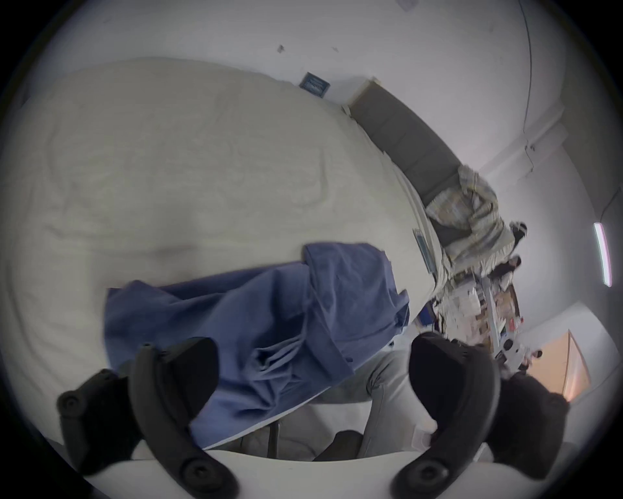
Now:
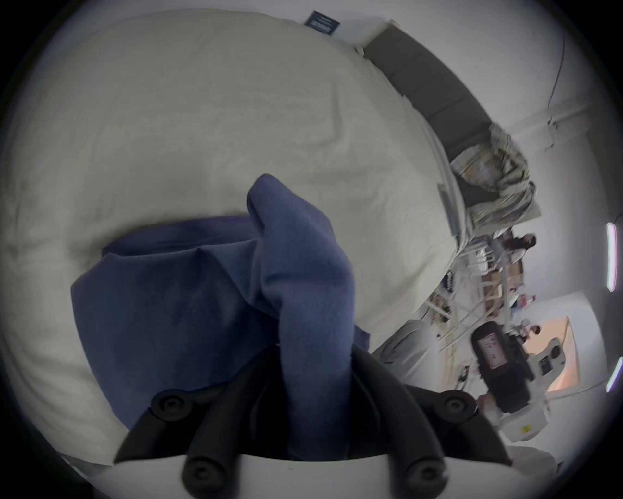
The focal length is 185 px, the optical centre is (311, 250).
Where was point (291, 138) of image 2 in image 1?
[290, 199]
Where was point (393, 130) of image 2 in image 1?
[372, 187]
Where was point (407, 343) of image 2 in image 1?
[391, 366]
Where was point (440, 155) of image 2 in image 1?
[416, 203]
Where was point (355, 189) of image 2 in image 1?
[336, 237]
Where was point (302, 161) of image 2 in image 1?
[298, 217]
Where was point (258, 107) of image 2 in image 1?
[267, 173]
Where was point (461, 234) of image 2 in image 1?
[439, 272]
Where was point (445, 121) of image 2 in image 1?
[420, 172]
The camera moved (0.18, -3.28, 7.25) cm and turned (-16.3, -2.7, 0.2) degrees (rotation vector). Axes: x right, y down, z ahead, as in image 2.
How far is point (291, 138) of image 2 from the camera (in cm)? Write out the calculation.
Match in image 1: (290, 199)
Lens distortion: too large to triangulate
Estimated depth ≈ 19.6 cm
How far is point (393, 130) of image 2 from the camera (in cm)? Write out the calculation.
Match in image 1: (372, 187)
Lens distortion: too large to triangulate
Estimated depth ≈ 36.9 cm
